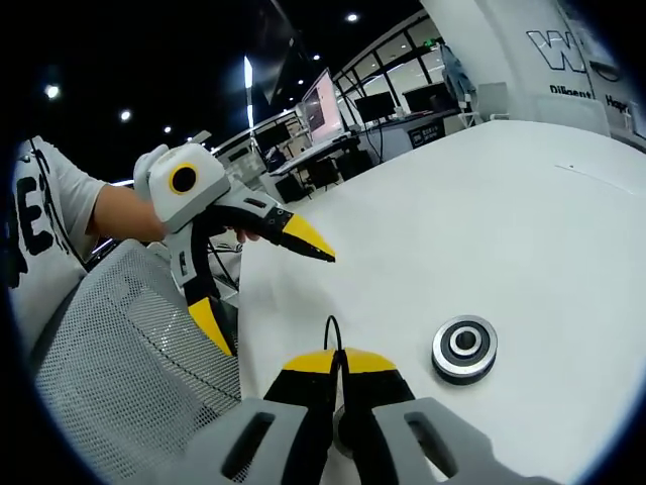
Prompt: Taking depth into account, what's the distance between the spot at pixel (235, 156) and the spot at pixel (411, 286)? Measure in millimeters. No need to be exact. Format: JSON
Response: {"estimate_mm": 4990}

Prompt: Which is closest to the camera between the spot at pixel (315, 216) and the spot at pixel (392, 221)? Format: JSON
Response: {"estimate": "spot at pixel (392, 221)"}

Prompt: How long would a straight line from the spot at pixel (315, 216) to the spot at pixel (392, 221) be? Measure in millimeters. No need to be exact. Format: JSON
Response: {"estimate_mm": 190}

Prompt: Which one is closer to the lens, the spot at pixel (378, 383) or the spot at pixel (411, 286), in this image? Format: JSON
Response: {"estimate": "spot at pixel (378, 383)"}

